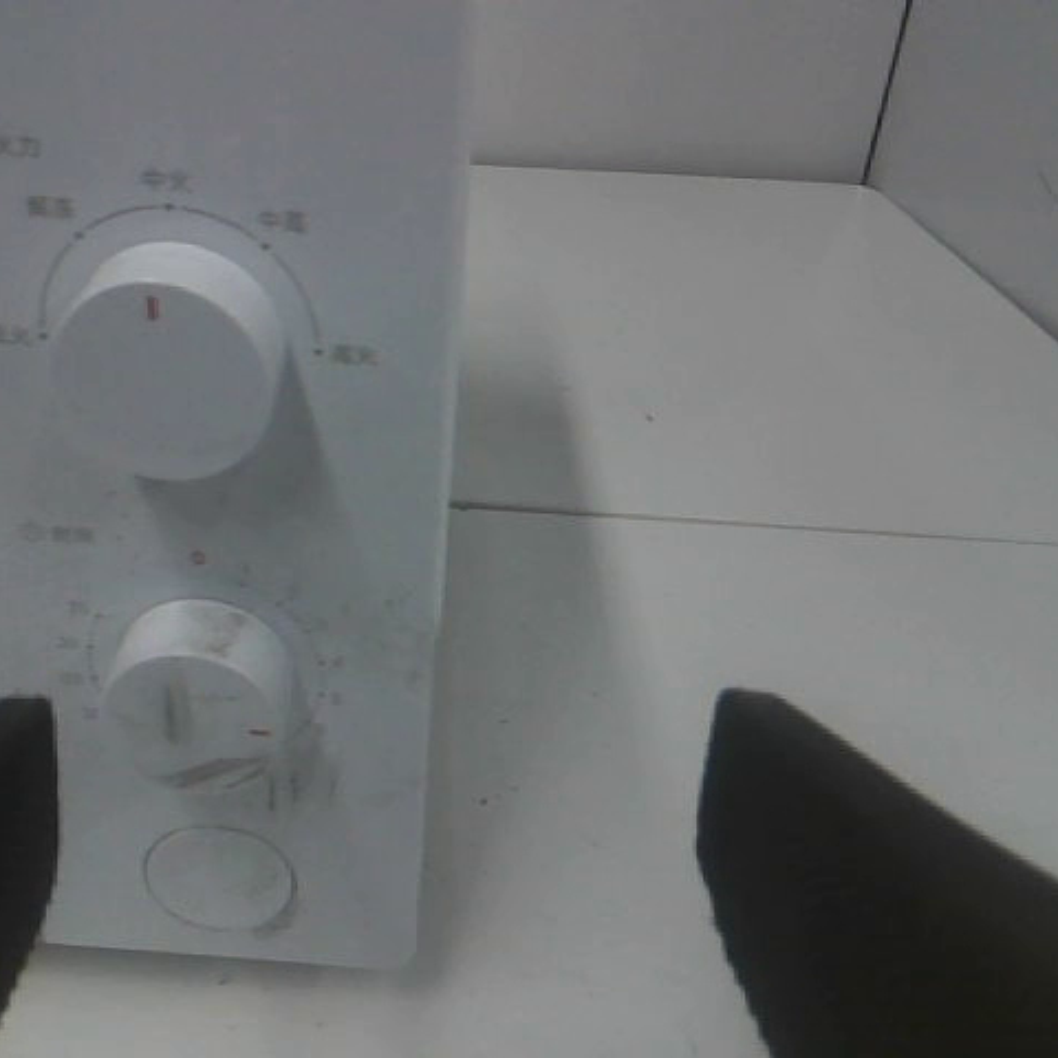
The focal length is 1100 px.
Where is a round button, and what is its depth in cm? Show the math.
Location: (219, 876)
Edges: (146, 879), (292, 879)
Apparent size = 292 - 146 = 146 px
True size ~ 3.5 cm
Depth = focal length * true size / apparent size = 1100 * 3.5 / 146 = 26.4 cm
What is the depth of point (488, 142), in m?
0.98
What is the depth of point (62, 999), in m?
0.28
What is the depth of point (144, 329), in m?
0.17
